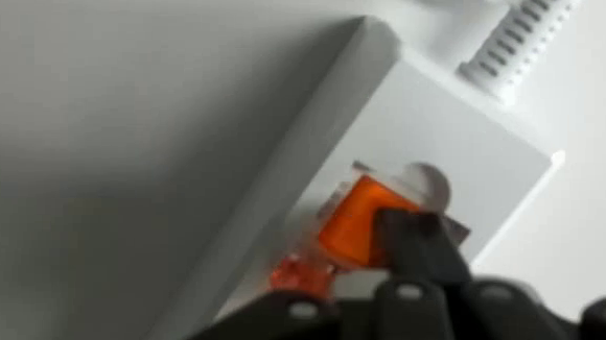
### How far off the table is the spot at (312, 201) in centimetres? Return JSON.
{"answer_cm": 3.6}

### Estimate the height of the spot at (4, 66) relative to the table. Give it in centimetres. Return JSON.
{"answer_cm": 0.0}

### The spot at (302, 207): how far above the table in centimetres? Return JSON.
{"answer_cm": 3.6}

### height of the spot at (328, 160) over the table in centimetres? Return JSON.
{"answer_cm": 3.6}

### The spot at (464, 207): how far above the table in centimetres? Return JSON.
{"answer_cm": 3.6}

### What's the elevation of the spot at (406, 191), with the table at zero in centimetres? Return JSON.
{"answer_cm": 3.6}

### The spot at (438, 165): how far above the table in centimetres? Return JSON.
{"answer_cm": 3.6}

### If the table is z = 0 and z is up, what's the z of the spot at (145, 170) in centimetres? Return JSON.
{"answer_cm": 0.0}

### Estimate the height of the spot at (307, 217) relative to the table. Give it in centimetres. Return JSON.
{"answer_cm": 3.6}

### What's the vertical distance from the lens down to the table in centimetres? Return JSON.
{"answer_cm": 19.4}

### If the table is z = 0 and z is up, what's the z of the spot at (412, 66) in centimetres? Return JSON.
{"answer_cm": 3.6}

